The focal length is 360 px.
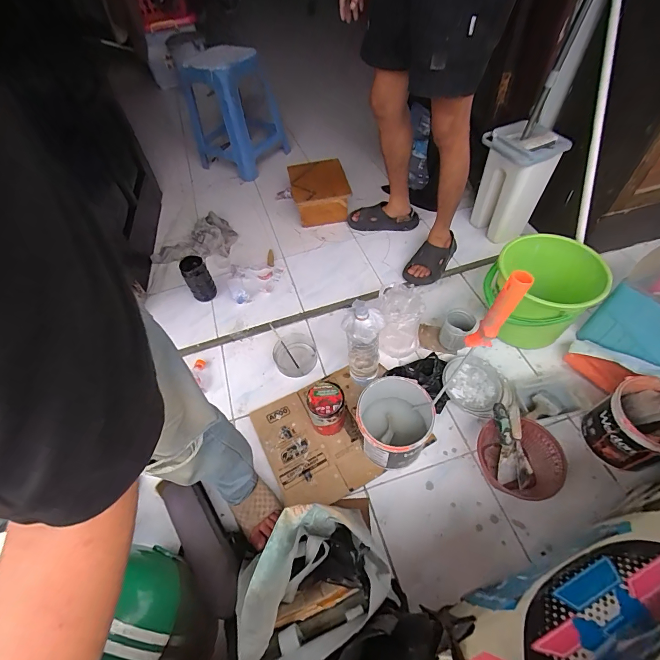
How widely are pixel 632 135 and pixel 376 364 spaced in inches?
40.09

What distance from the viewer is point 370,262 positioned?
1.383 meters

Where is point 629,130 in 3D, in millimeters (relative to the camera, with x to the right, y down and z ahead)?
(882, -586, 1051)

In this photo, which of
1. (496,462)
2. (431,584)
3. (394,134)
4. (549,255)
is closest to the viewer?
(431,584)

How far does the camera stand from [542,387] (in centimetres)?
105.6

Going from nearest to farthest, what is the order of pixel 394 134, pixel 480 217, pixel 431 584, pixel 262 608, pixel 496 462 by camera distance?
pixel 262 608, pixel 431 584, pixel 496 462, pixel 394 134, pixel 480 217

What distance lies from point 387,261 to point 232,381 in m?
0.720

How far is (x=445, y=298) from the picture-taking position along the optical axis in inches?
51.76

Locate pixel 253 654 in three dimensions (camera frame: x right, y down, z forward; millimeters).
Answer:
(-113, 482, 531)

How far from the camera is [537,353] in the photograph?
1.146 m

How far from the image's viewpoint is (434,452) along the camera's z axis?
0.964 m

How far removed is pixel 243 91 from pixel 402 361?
190.3 centimetres

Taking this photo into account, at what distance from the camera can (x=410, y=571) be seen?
823 millimetres

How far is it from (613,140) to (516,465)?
102.8 centimetres

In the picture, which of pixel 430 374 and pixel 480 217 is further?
pixel 480 217

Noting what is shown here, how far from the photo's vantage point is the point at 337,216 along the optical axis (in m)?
1.515

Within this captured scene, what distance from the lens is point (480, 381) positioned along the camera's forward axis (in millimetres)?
1073

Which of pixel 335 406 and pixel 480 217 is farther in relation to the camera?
pixel 480 217

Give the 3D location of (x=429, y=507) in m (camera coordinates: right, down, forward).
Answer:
(0.247, 0.439, 0.885)

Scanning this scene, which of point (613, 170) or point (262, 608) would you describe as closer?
point (262, 608)

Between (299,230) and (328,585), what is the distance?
50.14 inches

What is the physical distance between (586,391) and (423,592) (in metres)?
0.701

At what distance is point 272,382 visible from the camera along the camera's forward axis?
1114 mm
